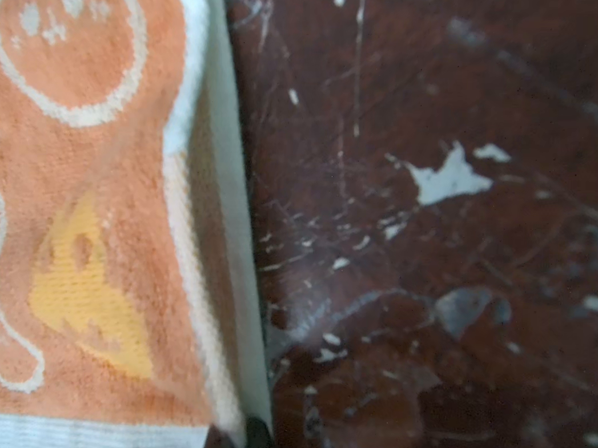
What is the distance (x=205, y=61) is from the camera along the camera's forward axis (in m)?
0.082

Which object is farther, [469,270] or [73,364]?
[73,364]

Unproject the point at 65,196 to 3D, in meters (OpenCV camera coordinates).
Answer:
(-0.066, -0.007, 0.099)

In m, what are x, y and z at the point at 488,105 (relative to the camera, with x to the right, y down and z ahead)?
(0.031, -0.019, 0.072)

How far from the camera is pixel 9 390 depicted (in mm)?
125

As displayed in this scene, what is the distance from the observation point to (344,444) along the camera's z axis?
91 mm

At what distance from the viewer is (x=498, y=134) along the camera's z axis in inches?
2.85

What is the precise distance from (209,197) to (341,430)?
2.25 inches

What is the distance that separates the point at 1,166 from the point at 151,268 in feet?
0.197

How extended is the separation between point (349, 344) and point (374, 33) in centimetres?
5.9

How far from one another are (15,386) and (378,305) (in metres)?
0.130

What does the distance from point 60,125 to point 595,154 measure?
0.373 feet

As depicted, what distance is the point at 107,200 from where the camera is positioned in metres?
0.093

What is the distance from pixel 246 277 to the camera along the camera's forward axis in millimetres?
89

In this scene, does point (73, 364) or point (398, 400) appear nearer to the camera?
point (398, 400)

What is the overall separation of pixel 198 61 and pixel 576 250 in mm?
77

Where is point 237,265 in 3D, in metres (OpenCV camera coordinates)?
(-0.015, 0.009, 0.089)

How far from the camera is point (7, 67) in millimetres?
96

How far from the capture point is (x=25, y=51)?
0.093 meters

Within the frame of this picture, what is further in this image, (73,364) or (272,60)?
(73,364)

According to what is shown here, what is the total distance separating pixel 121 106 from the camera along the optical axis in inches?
3.50
